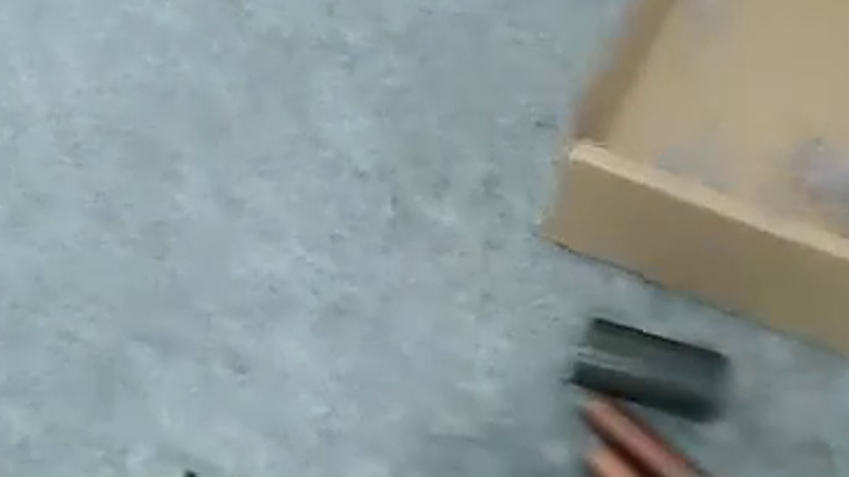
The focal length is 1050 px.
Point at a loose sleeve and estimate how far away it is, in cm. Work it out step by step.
Pixel: (651, 370)
Opposite edges: (575, 348), (726, 391)
Size in the image = √((726 − 575)² + (391 − 348)²) = 157 px
Actual size ≈ 3.4 cm
Distance from the camera = focal length × actual size ÷ size in the image = 1050 × 3.4 ÷ 157 = 22.7 cm
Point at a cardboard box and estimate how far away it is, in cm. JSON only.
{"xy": [775, 274], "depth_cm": 23.6}
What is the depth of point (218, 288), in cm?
27.2
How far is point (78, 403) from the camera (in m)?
0.263
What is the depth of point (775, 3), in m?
0.288
